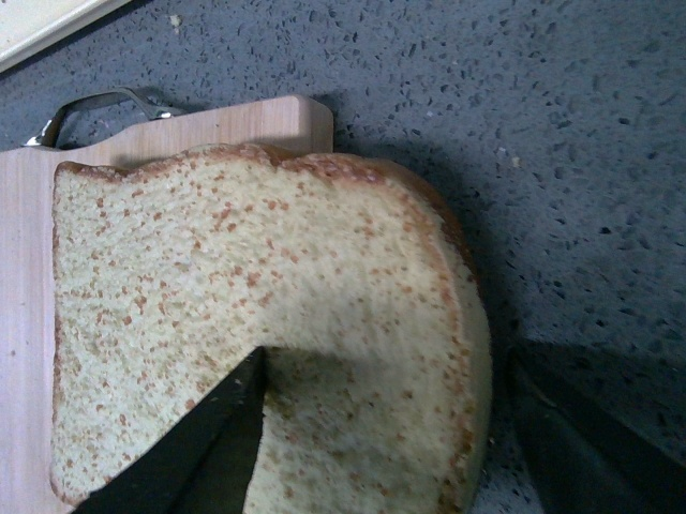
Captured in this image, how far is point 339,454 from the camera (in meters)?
0.091

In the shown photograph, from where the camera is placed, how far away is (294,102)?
0.113 m

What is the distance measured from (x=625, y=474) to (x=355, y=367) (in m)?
0.048

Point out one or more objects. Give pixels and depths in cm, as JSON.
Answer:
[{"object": "counter", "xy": [579, 246], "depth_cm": 9.1}]

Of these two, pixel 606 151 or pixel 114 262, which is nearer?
pixel 606 151

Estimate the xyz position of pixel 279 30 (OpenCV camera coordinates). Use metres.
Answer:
(-0.020, -0.072, 0.132)

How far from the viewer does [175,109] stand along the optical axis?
0.502 feet

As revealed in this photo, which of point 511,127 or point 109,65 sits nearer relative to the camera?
point 511,127

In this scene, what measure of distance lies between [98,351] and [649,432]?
0.486 ft

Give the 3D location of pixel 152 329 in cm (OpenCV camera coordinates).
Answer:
(-5.4, 1.9, 12.1)

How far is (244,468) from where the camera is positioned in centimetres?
8.6

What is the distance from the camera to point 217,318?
10.8cm

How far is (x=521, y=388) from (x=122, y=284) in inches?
4.48

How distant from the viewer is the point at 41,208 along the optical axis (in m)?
0.188

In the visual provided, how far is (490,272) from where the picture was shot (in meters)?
0.101

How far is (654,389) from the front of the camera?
0.085 meters

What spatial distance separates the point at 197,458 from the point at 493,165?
0.281 ft
